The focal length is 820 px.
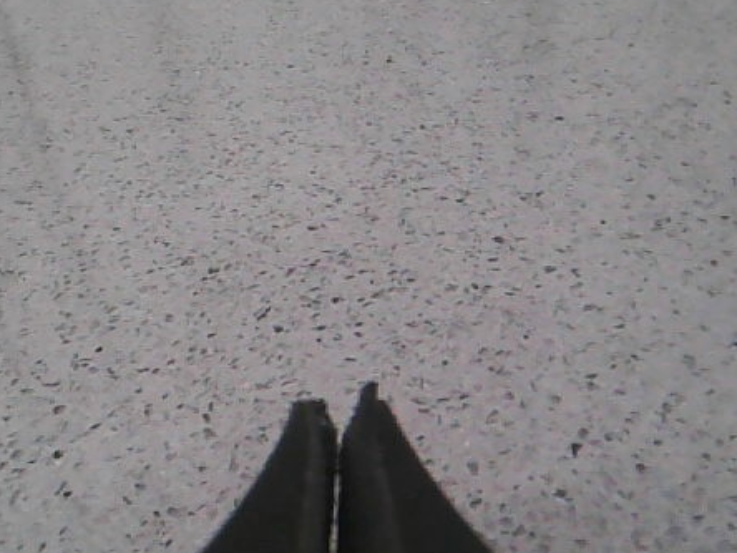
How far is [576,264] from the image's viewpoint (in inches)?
8.34

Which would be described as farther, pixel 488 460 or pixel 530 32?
pixel 530 32

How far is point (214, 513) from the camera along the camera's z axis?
0.530ft

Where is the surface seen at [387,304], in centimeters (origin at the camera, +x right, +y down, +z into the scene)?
(0.5, 0.7, 20.5)

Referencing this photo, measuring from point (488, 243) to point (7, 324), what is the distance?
12.8cm

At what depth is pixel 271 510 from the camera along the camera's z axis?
0.276ft

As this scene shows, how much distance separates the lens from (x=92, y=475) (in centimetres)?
17.1

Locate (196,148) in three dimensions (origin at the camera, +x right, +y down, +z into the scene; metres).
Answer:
(-0.059, -0.044, 0.277)

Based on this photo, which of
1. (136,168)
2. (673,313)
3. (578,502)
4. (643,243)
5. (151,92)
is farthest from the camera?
(151,92)

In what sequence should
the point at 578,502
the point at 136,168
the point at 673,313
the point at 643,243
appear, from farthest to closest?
the point at 136,168, the point at 643,243, the point at 673,313, the point at 578,502

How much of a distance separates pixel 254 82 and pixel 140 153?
61 millimetres

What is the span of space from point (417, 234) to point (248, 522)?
0.15 metres

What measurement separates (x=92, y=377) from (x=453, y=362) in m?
0.09

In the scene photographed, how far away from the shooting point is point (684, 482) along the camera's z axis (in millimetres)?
160

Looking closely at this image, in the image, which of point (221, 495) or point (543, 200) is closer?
point (221, 495)

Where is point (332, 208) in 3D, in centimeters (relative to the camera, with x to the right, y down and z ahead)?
(-1.1, -2.0, 24.1)

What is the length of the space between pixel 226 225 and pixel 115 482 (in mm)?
90

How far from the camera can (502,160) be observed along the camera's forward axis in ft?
0.83

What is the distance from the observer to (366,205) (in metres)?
0.24

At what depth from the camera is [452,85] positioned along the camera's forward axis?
298 mm

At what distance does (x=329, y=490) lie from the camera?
0.295 feet

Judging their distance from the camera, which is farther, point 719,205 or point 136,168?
point 136,168

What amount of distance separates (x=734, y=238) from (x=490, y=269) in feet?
0.21
